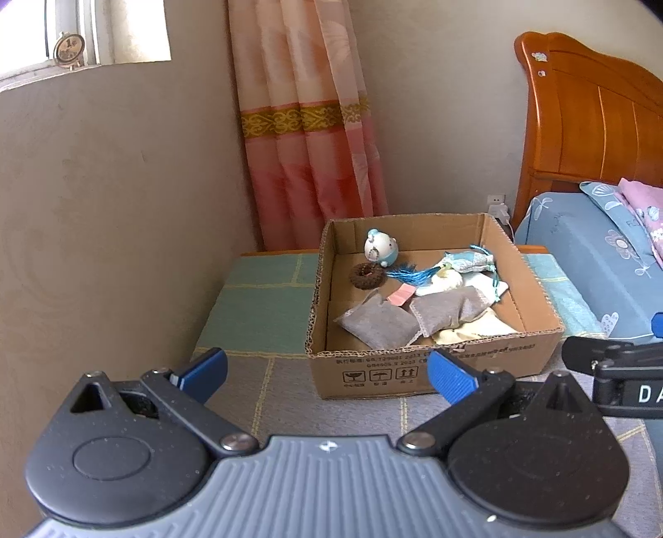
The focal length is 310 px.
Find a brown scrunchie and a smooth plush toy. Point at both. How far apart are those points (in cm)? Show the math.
Brown scrunchie: at (367, 275), depth ≈ 42.7 cm
Smooth plush toy: at (381, 249), depth ≈ 41.1 cm
Gap in the image plane ≈ 3.9 cm
Depth gap = 42.7 - 41.1 = 1.6 cm
Straight-line distance = √(gap in the image plane² + depth gap²) = √(3.9² + 1.6²) = 4.2 cm
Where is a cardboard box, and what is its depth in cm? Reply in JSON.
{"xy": [346, 368], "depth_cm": 26.3}
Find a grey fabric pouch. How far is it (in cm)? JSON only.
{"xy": [383, 325], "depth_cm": 32.8}
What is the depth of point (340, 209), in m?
0.753
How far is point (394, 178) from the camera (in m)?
1.096
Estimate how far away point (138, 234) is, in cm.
30.0
